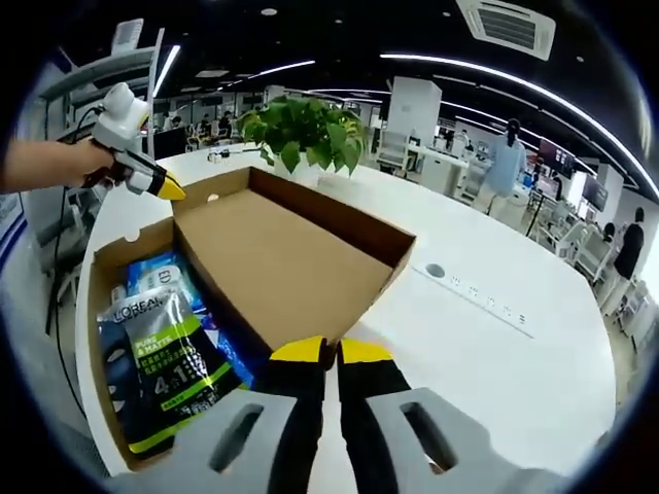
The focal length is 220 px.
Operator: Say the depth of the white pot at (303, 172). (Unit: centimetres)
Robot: 59.3cm
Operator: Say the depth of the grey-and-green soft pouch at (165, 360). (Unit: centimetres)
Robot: 11.8cm
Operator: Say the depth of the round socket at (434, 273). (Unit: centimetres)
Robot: 37.1cm
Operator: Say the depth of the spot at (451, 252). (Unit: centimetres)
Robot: 44.0cm
